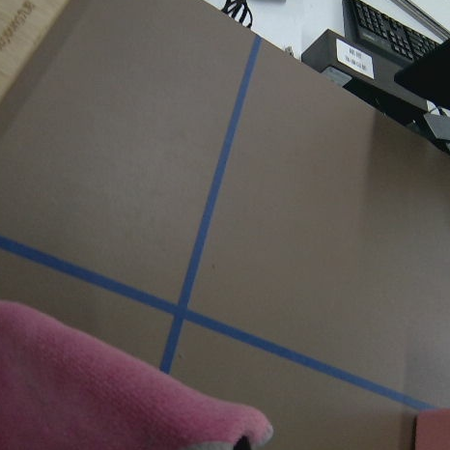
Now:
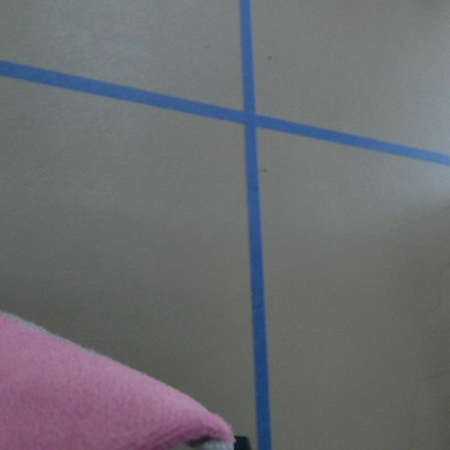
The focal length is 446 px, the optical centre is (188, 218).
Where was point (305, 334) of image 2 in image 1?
out of view
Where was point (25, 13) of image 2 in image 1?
[32, 201]
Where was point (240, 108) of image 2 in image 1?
[175, 301]
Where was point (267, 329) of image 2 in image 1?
out of view
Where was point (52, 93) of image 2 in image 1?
[29, 263]
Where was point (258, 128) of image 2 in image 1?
[184, 320]
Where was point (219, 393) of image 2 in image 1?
out of view
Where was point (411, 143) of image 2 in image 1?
[321, 359]
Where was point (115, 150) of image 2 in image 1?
[61, 316]
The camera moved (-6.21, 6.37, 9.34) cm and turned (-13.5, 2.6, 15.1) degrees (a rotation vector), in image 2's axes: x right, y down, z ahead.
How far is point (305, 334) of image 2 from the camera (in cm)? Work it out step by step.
Same point in image 1: out of view, so can't triangulate
Depth by eye ~ 30.4 cm
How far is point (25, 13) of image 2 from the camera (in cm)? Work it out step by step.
Same point in image 1: (32, 201)
Lens distortion: small
Corrected for the turn = (32, 201) rotated by (13.5, -2.6, -15.1) degrees = (-9, 140)
Parallax in y = 140 - 13 = 127 px
Pixels from centre = 140 - 218 = -78 px
Depth = (focal length * move down - pixels from centre * move ahead) / parallax = (446 * 6.37 - (-78) * 9.34) / 127 = (2841.02 - (-728.52)) / 127 = 3569.54 / 127 = 28.1 cm
